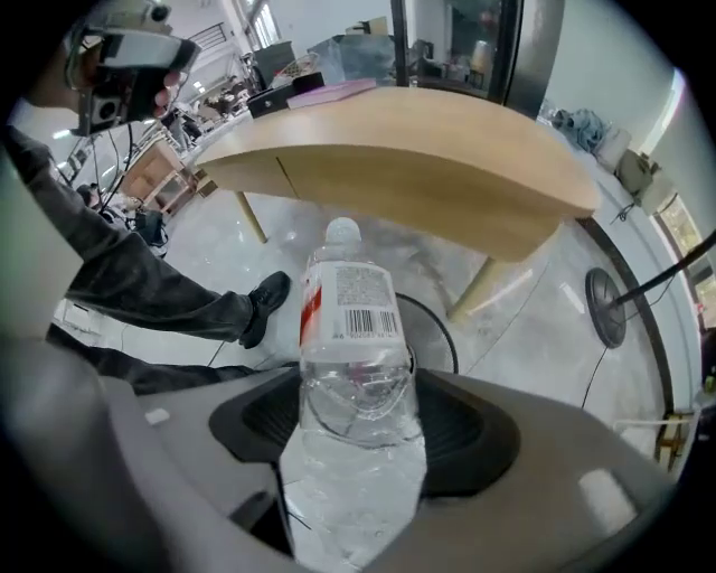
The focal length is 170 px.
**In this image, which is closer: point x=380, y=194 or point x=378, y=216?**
point x=380, y=194

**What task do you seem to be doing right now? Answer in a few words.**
Gripping and holding a plastic bottle

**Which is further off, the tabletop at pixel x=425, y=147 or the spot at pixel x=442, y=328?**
the spot at pixel x=442, y=328

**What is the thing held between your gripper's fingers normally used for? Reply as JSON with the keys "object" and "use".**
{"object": "plastic bottle", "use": "holding liquid such as drinking water"}

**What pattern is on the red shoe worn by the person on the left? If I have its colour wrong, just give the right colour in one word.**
Black

